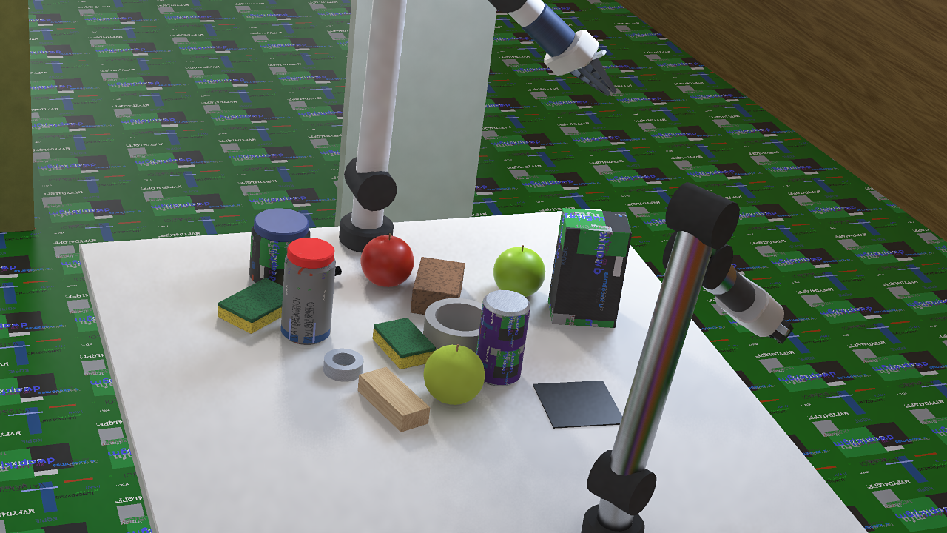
Looking through the camera, the tile at [578, 404] is about 2.3 meters away.
Measured from the camera, the closer of the block at [393, 399] and the spot at pixel [934, 252] is the block at [393, 399].
From where the picture was taken, the box at [436, 283] is about 2.4 meters away.
Out of the spot at pixel [7, 212] and the spot at pixel [616, 263], the one further from the camera is the spot at pixel [7, 212].
